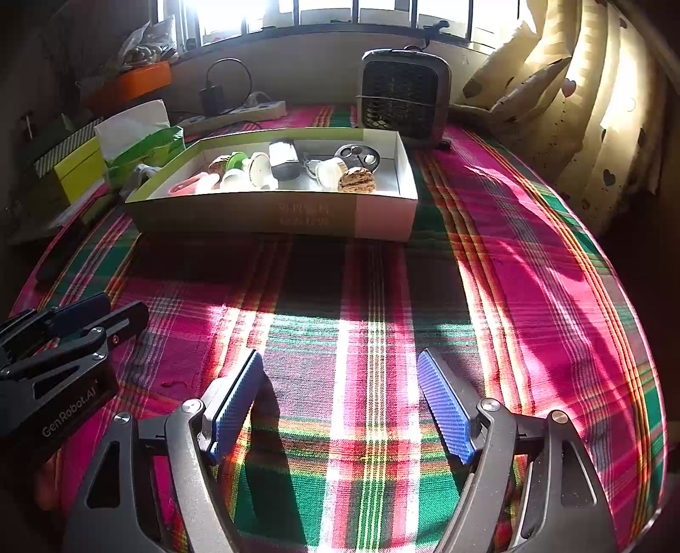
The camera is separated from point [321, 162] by 206 mm.
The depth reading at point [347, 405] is 109 mm.
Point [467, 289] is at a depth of 150 mm.
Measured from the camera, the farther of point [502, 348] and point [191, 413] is point [502, 348].
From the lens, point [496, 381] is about 111 mm away.
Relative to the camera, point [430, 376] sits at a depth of 99 mm.
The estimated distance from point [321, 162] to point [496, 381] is 204 mm.
